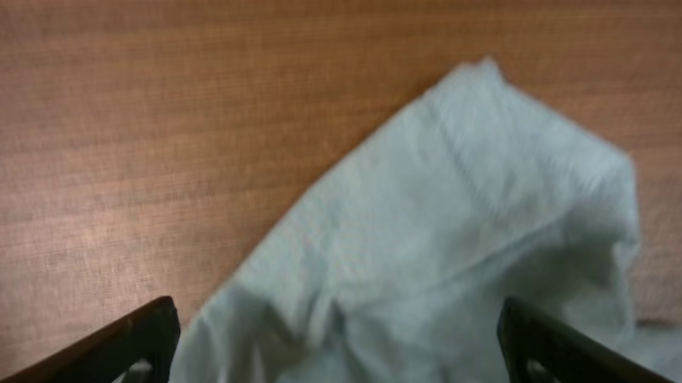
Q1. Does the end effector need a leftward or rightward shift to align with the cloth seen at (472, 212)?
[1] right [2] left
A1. [1]

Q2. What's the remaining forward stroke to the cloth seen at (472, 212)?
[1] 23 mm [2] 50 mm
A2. [2]

